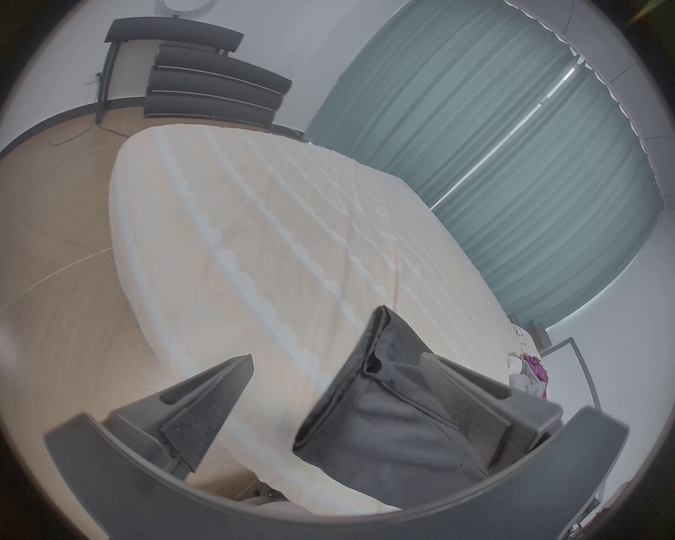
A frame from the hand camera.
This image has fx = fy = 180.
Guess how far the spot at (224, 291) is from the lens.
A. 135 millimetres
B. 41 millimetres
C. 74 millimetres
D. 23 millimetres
A

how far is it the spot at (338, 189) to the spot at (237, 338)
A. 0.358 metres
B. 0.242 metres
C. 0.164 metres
A

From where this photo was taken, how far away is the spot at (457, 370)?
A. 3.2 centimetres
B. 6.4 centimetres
B

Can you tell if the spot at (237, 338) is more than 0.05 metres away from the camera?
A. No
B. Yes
B

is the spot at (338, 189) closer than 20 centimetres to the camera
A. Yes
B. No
B

